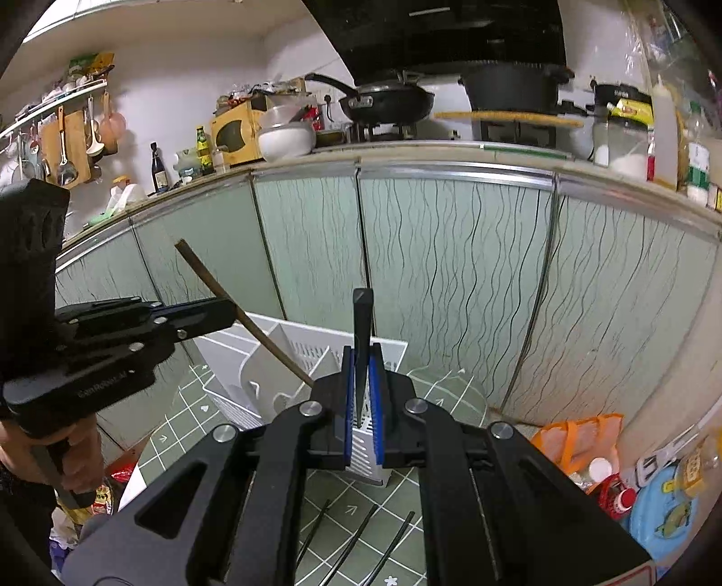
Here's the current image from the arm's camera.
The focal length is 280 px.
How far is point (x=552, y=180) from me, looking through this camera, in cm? 37.5 cm.
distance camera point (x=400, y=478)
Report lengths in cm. 28.1 cm.
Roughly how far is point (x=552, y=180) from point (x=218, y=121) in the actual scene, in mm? 1383 mm.
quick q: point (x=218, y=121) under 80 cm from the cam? No.
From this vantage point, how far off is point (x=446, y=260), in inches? 23.4 in.
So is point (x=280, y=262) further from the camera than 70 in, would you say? No.
